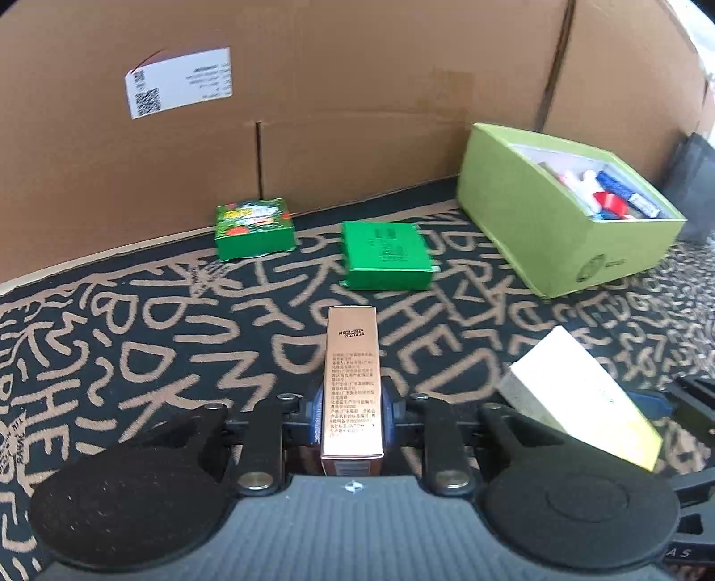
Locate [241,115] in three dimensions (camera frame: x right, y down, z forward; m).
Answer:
(-0.083, -0.140, 0.210)

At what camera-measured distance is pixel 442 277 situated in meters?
0.242

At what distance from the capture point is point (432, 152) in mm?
305

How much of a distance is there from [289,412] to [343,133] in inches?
9.45

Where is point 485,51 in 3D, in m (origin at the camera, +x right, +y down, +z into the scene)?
(0.129, -0.244, 0.233)

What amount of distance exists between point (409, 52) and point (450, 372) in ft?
0.832

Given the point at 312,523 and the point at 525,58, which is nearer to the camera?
the point at 312,523

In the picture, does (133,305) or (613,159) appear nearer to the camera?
(133,305)

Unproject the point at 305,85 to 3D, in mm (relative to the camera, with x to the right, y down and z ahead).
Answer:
(-36, -166, 213)

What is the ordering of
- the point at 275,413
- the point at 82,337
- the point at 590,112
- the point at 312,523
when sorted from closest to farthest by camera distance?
the point at 312,523 → the point at 275,413 → the point at 82,337 → the point at 590,112

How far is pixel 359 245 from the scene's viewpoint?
229 mm

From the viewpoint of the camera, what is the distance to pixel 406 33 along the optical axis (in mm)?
203

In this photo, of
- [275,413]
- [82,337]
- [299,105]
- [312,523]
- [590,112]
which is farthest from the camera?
[590,112]

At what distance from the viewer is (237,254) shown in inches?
9.10

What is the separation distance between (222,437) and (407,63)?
0.292 m

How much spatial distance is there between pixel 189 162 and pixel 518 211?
27.3cm

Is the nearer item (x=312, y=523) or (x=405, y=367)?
(x=312, y=523)

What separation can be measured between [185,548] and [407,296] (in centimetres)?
20.2

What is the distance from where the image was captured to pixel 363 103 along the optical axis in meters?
0.242

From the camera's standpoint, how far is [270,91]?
206 millimetres

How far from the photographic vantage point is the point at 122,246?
9.34 inches

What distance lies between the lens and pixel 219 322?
19.2 cm

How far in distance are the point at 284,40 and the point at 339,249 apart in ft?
0.556
